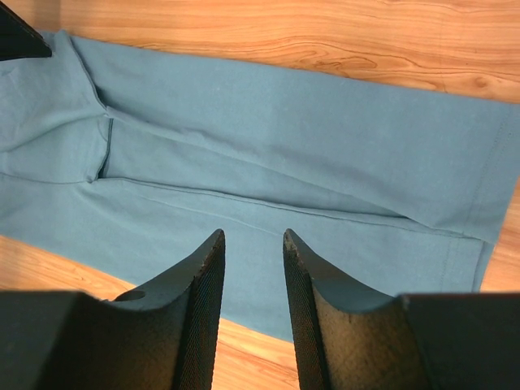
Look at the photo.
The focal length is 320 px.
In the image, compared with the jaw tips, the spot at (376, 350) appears lower.
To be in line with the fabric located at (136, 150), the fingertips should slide 14 centimeters left.
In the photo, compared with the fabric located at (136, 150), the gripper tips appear lower.
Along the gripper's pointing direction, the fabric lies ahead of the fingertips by 19 centimeters.
